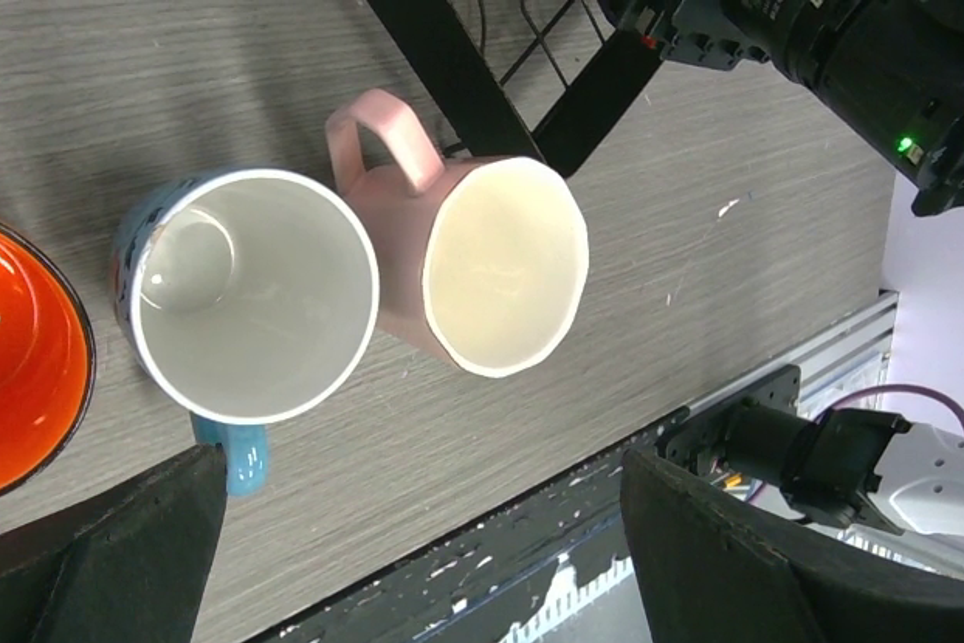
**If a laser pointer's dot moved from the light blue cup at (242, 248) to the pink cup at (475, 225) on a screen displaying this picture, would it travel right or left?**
right

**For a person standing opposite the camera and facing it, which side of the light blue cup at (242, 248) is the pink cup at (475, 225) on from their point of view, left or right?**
left

